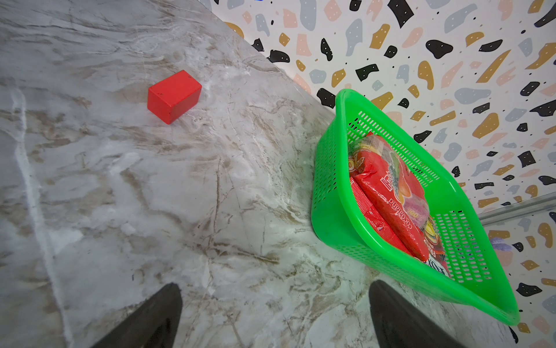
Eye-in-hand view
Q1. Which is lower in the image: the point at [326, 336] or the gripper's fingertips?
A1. the point at [326, 336]

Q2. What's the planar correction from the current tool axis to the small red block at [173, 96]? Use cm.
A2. left 10.9, up 6.9

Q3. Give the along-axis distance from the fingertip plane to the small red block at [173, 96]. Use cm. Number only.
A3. 16.5

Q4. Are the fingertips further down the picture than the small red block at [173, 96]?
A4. yes

